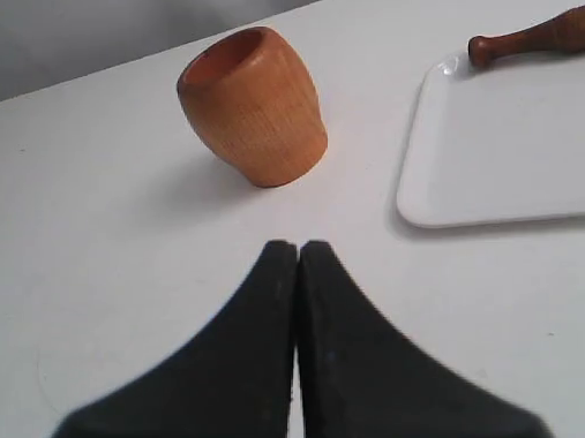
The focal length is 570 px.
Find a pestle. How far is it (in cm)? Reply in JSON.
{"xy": [568, 28], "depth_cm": 42.3}
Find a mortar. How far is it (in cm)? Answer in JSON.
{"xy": [252, 107], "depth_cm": 40.8}
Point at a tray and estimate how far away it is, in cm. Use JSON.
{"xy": [520, 146], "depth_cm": 38.1}
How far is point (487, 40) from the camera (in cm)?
46.4
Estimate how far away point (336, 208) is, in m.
0.421
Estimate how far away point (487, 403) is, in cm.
6.0
